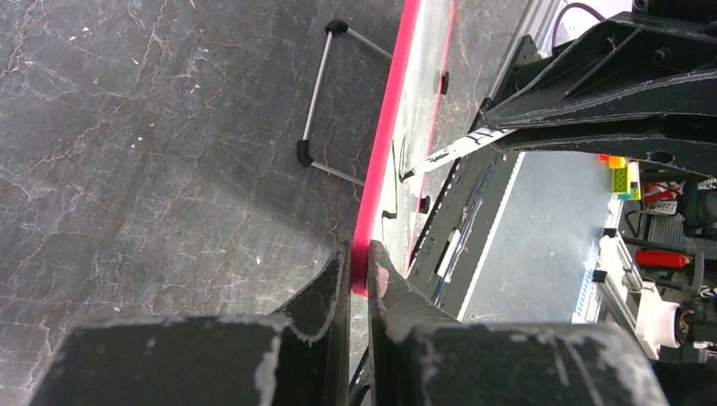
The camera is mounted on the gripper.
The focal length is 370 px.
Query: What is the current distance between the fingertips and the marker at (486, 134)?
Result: 107 mm.
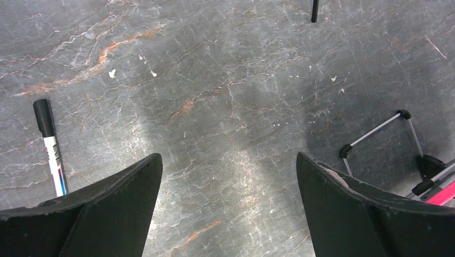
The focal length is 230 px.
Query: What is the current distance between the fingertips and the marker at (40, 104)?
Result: 232 mm.
